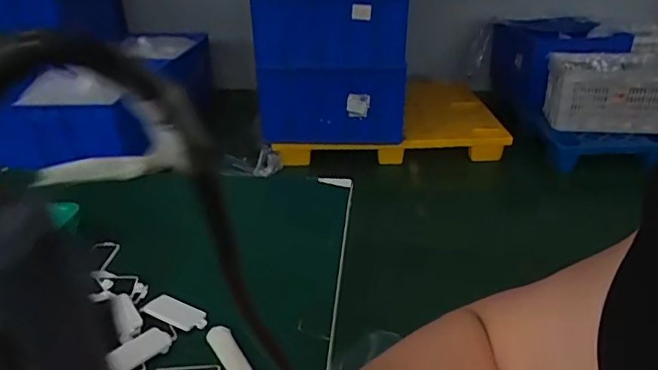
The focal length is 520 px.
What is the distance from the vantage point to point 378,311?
2.005 m

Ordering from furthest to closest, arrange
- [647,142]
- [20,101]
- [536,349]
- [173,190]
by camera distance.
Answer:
[647,142] > [20,101] > [173,190] > [536,349]

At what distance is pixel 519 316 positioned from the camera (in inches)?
12.79

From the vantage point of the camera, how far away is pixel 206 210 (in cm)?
99.4

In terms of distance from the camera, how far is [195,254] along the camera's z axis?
3.409 feet

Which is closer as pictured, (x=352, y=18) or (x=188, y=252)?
(x=188, y=252)

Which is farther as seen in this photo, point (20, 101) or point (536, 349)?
point (20, 101)

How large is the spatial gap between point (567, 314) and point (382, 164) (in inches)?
81.33

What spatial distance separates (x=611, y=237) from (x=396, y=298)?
3.119 ft

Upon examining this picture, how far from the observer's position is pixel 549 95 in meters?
2.603

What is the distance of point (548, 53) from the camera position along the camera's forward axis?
8.816 feet

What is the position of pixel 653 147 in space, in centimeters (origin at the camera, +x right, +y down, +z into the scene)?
(143.6, -16.5, 230.7)

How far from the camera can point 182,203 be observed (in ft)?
3.265

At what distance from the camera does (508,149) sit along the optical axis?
2365 mm

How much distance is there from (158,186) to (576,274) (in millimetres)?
818

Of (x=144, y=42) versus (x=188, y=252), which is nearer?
(x=188, y=252)

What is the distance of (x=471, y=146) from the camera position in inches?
93.91

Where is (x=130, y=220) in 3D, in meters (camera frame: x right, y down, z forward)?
(-0.382, 0.068, 1.008)

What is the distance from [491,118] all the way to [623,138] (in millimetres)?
587

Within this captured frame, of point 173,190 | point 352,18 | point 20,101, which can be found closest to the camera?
point 173,190

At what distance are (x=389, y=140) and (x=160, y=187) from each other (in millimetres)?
1437

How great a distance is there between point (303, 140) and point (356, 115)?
10.94 inches

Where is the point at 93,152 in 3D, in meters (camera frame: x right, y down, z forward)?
(-0.845, -0.118, 1.876)
